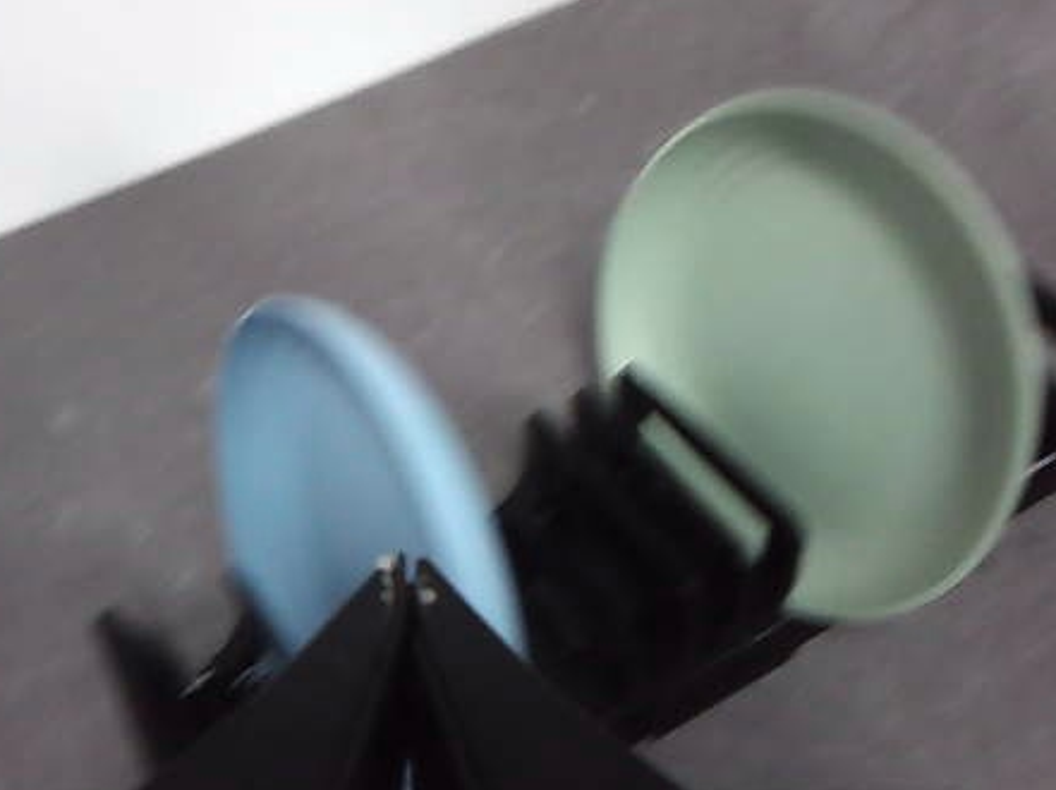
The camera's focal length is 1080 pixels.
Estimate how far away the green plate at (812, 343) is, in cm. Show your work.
Physical size ≈ 19.9 cm
Opposite edges: (673, 136), (996, 542)
Apparent size = √((996 - 673)² + (542 - 136)²) = 519 px
Distance from the camera = focal length × physical size / apparent size = 1080 × 19.9 / 519 = 41.4 cm
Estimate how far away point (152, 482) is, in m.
0.57
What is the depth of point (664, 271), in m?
0.49
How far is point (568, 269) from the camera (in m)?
0.63
